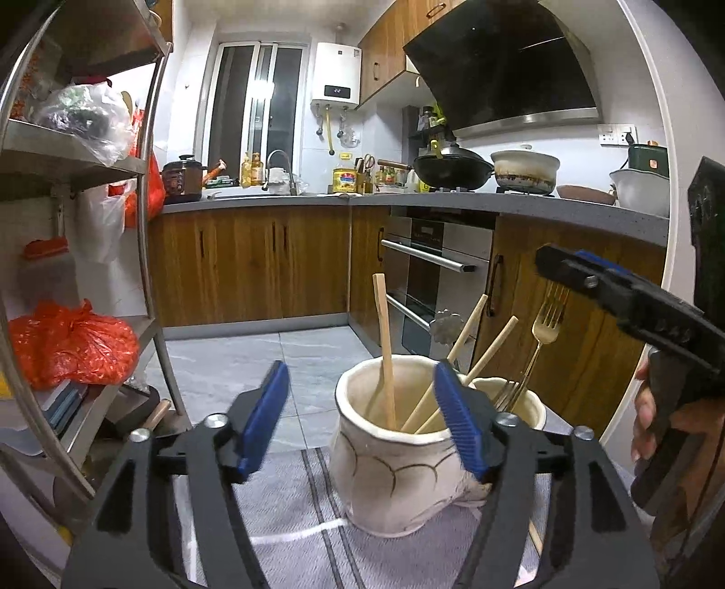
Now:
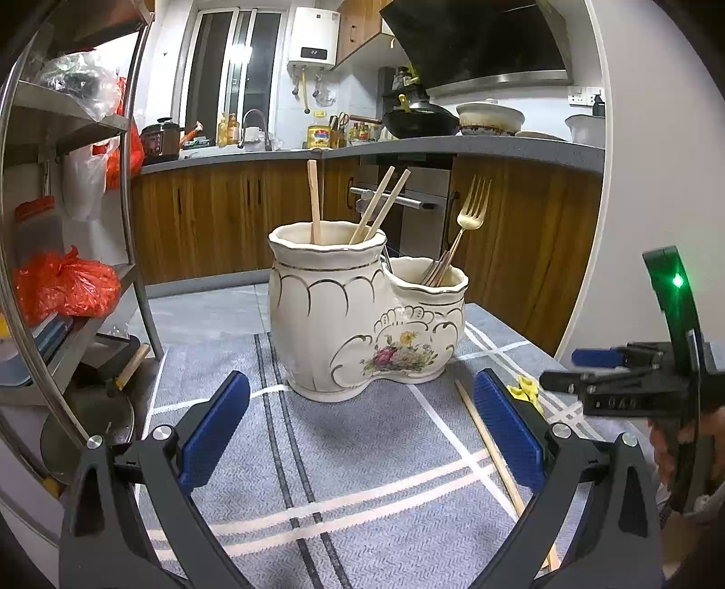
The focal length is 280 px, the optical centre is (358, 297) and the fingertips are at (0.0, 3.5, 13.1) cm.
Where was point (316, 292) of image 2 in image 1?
[401, 476]
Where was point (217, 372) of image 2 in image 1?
[266, 505]
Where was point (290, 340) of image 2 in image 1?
[364, 509]
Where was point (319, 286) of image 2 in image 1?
[407, 471]
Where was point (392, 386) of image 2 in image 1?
[456, 511]
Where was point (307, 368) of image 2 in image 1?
[379, 524]
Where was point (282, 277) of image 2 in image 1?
[359, 455]
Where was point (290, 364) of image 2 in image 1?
[352, 504]
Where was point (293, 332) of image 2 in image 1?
[370, 505]
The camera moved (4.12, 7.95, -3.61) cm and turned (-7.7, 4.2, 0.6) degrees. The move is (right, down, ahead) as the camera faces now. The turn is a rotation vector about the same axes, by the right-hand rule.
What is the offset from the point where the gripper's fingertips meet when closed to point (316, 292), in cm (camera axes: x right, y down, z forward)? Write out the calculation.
Same point in image 1: (401, 476)
Lens distortion: too large to triangulate
Estimated depth ≈ 17.2 cm
Right of the camera = (x − centre x) × depth ÷ focal length = (316 − 358) × 17.2 ÷ 280 = -2.6 cm
Down from the camera = (y − centre y) × depth ÷ focal length = (292 − 297) × 17.2 ÷ 280 = -0.3 cm
Offset = (right, down, depth) − fingertips = (-2.6, -0.3, 17.2) − (0.0, 3.5, 13.1) = (-2.6, -3.8, 4.1) cm
Would closing now pinch that exact spot? no
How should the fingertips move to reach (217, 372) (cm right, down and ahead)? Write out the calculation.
Same point in image 1: (266, 505)
Lens distortion: too large to triangulate
Estimated depth ≈ 23.4 cm
Right of the camera ≈ -13.4 cm
Down from the camera ≈ 7.1 cm
Offset = (right, down, depth) − fingertips = (-13.4, 7.1, 23.4) − (0.0, 3.5, 13.1) = (-13.4, 3.6, 10.3) cm
Would closing now pinch that exact spot? no
